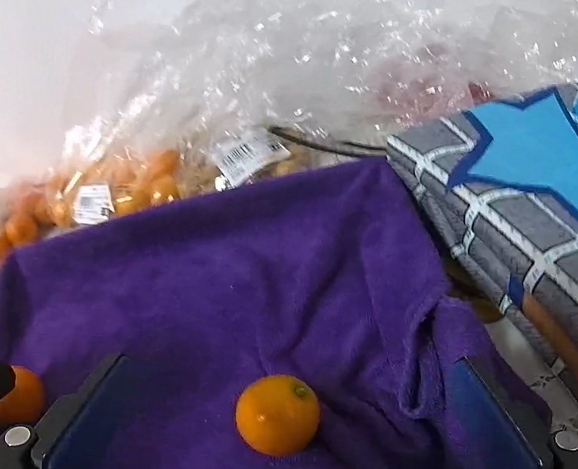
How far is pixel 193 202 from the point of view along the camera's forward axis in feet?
0.841

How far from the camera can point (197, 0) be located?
0.311 m

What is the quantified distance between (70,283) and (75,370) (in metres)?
0.089

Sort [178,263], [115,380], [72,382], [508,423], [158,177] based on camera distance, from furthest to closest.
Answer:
[158,177], [178,263], [72,382], [115,380], [508,423]

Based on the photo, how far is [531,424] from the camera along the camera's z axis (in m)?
0.067

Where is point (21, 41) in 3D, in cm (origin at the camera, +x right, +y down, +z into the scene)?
(-30.3, -22.3, 31.3)

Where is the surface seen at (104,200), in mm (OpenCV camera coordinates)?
(-169, -33, 321)

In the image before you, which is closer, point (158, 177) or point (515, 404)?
point (515, 404)

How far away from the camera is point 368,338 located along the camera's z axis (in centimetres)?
17.4

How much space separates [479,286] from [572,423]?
0.088 m

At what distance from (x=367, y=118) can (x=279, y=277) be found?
0.482ft

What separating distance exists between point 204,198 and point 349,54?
0.187 m

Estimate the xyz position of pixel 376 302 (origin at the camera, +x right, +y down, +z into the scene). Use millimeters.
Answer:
(44, 34, 184)

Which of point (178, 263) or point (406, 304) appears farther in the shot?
point (178, 263)

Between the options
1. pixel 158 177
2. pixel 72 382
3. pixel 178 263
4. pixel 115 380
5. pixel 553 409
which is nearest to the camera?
pixel 115 380

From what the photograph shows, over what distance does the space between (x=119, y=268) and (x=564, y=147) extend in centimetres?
32.6

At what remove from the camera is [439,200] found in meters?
0.188

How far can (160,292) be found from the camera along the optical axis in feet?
0.791

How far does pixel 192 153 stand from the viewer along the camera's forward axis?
1.021 feet

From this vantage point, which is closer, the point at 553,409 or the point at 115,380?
the point at 115,380

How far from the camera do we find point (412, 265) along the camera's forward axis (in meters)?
0.171

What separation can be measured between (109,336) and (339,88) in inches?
10.23

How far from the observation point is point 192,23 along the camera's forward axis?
31.7 centimetres
